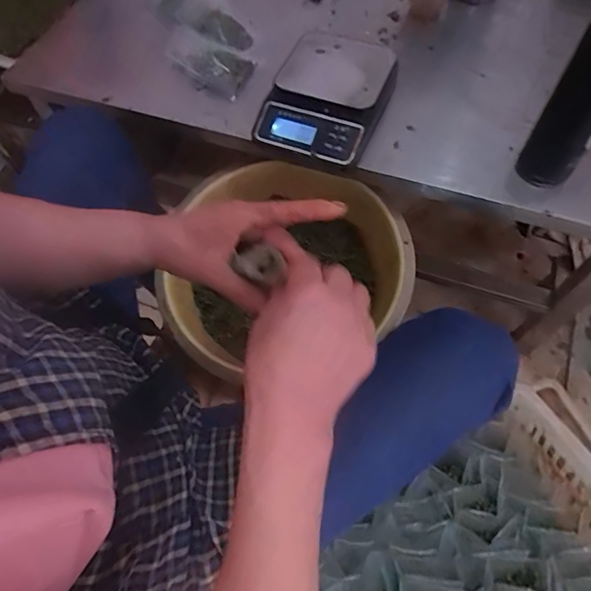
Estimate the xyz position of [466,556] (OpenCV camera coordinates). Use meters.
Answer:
(0.200, 0.305, 0.539)

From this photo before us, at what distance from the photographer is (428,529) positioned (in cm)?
56.3

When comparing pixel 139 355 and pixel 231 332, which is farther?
pixel 231 332

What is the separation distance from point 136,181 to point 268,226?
34.2cm

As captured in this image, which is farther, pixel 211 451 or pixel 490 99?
pixel 490 99

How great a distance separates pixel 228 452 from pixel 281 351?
0.652 ft

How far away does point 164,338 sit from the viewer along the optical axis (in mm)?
633

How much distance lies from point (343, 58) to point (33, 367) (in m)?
0.608

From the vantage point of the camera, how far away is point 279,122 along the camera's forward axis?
2.126ft

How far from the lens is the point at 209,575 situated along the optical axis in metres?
0.391

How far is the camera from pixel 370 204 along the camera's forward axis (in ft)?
2.362

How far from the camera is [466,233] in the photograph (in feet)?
3.834

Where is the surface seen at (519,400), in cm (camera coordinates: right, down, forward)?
(31.4, 14.7, 64.5)

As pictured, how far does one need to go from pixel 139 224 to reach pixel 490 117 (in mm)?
576

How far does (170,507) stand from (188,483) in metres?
0.026

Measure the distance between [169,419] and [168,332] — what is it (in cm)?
23.7

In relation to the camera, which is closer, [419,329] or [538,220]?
[419,329]

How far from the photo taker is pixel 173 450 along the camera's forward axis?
401 mm

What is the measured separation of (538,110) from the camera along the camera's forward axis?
698mm

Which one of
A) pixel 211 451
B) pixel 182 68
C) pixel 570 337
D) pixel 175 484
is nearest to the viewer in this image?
pixel 175 484

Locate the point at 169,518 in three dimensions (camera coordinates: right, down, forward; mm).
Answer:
(-102, 180, 371)

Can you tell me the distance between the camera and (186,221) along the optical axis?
1.160 ft

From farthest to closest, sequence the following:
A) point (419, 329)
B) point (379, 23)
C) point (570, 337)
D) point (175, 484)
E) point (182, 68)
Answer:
point (570, 337)
point (379, 23)
point (182, 68)
point (419, 329)
point (175, 484)
